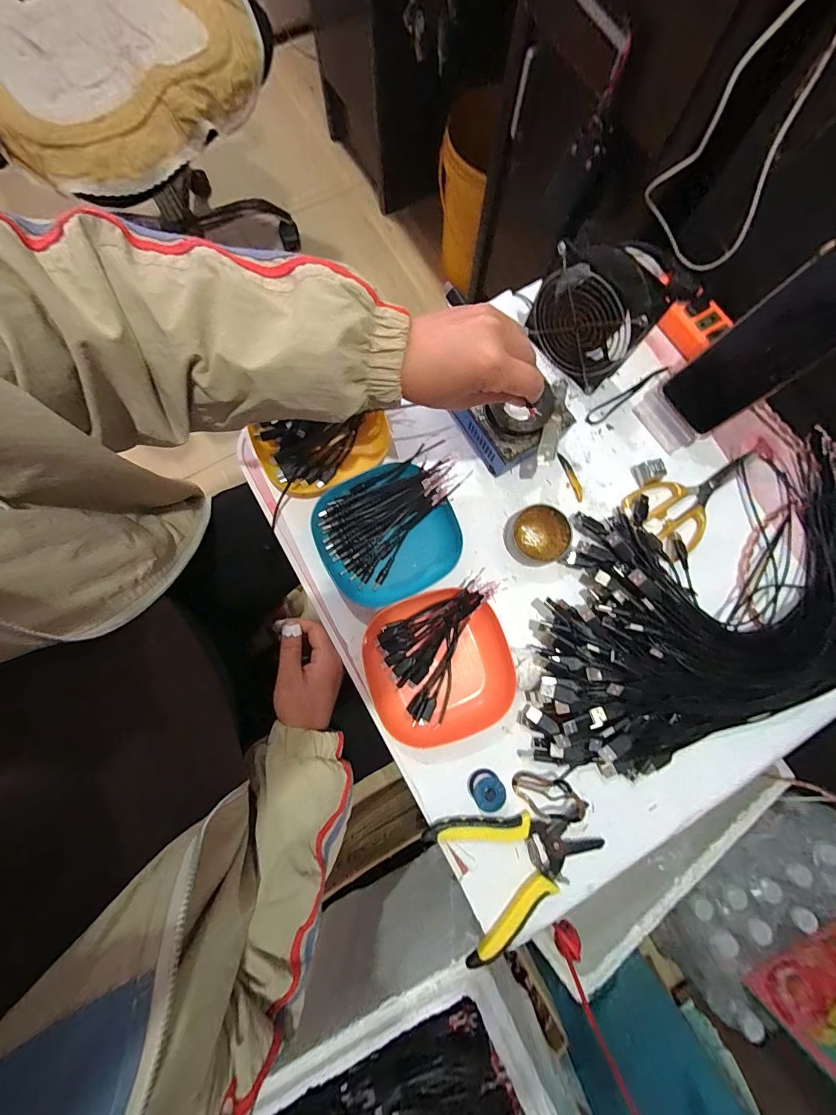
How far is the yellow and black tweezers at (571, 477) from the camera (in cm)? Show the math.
Edges: (559, 452), (582, 500)
True size parallel to the image plane: about 6.2 cm
Size in pixels = sqrt((582 - 559)^2 + (500 - 452)^2) = 53 px
Focal length: about 390 px
Depth = focal length * true size / size in pixels = 390 * 6.2 / 53 = 45.6 cm
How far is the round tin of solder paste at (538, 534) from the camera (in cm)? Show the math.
Edges: (504, 534), (572, 534)
True size parallel to the image plane: about 7.4 cm
Size in pixels = 572 - 504 = 68 px
Depth = focal length * true size / size in pixels = 390 * 7.4 / 68 = 42.4 cm
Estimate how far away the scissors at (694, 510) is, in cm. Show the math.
Edges: (622, 510), (751, 454)
True size parallel to the image plane: about 16.2 cm
Size in pixels = sqrt((751 - 622)^2 + (510 - 454)^2) = 141 px
Depth = focal length * true size / size in pixels = 390 * 16.2 / 141 = 44.8 cm
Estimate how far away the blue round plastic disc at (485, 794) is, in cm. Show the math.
Edges: (487, 768), (487, 814)
True size parallel to the image plane: about 4.3 cm
Size in pixels = 814 - 768 = 46 px
Depth = focal length * true size / size in pixels = 390 * 4.3 / 46 = 36.5 cm
